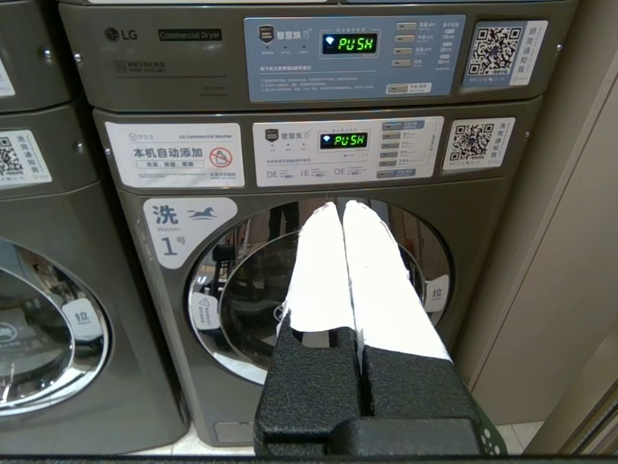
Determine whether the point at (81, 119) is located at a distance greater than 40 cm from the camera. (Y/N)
Y.
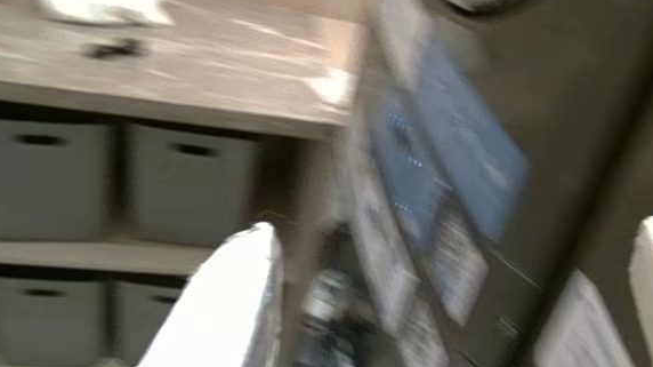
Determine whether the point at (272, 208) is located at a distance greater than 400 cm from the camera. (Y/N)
N.
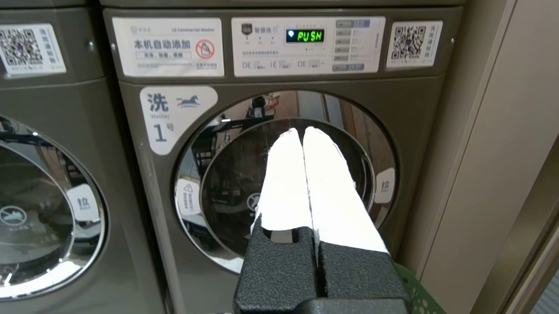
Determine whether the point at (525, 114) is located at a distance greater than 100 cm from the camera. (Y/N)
N.
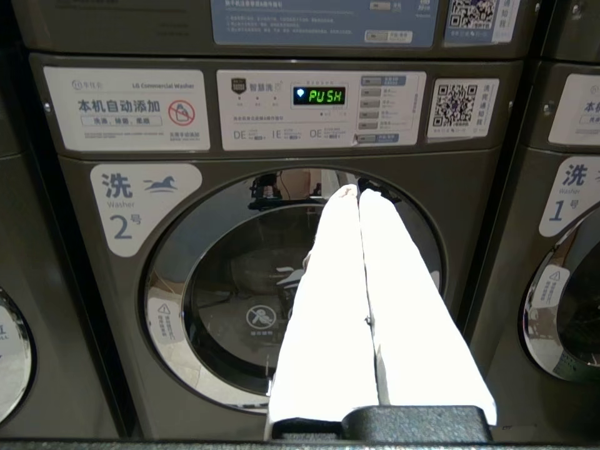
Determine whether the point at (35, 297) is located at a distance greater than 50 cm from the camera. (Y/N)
Y.
